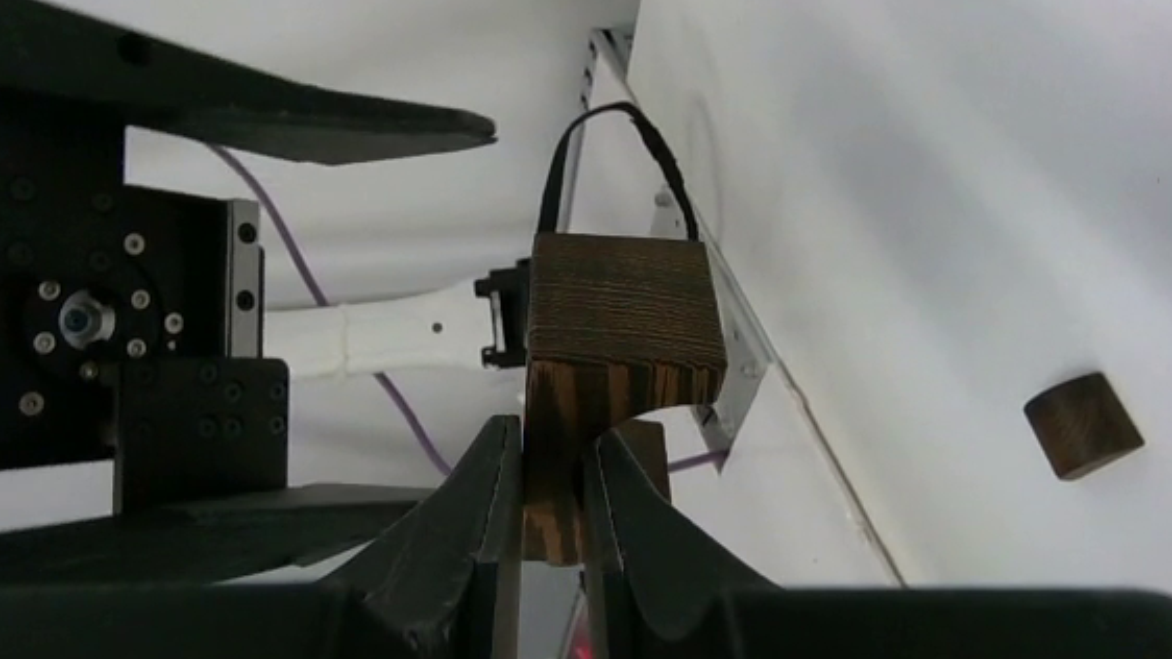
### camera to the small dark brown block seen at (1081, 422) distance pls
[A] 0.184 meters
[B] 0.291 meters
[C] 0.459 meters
[B] 0.291 meters

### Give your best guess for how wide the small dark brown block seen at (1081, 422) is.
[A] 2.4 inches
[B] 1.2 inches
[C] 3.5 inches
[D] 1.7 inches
[B] 1.2 inches

